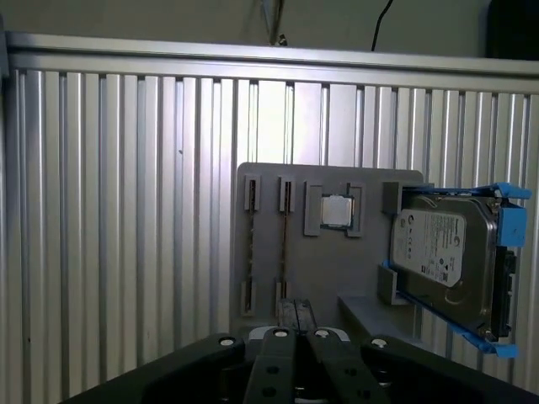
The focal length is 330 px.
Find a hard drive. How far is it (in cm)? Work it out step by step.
Location: (456, 271)
Endpoints: (447, 319), (458, 195)
Size in the image = √((458 - 447)² + (319 - 195)²) = 124 px
Physical size ≈ 10.0 cm
Depth = focal length × physical size / size in the image = 330 × 10.0 / 124 = 26.6 cm
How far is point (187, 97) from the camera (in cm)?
35.3
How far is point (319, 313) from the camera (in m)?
0.37
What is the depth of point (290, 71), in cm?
35.9
